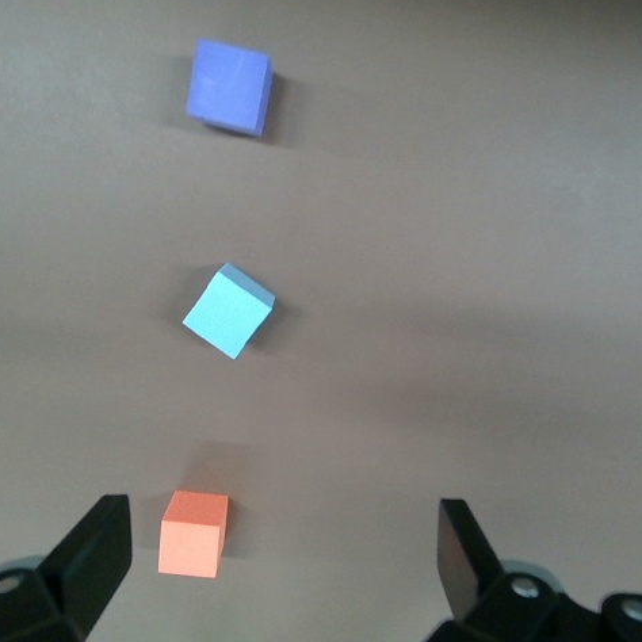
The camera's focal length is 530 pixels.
Input: Say which is nearer to the lens: the blue block at (232,76) or the orange block at (193,523).
A: the blue block B: the orange block
Output: A
Input: Would the blue block at (232,76) go between two walls 5.5 inches apart?
A: Yes B: No
Output: A
